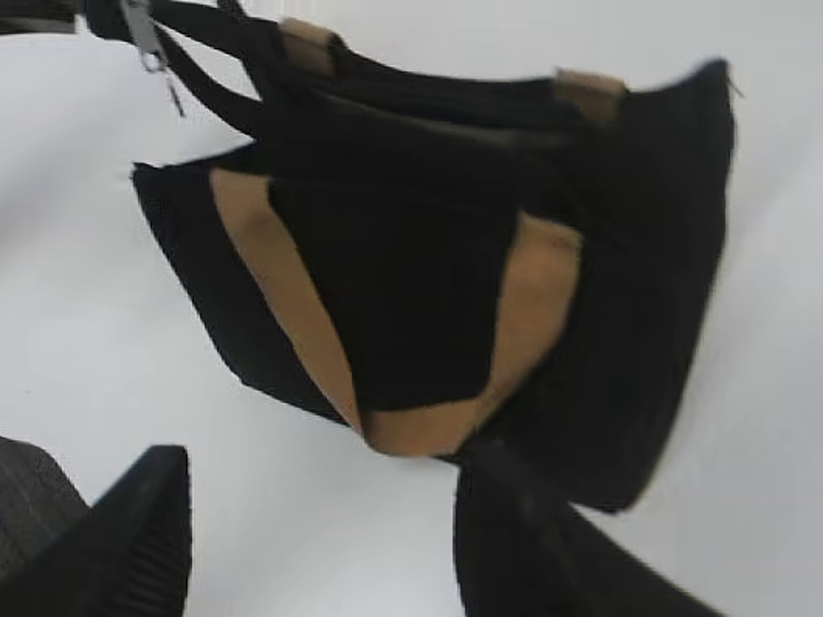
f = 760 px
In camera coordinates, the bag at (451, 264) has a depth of 12.3 in.
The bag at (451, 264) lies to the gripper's right.
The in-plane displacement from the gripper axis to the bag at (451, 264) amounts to 2.2 in right and 1.0 in down.
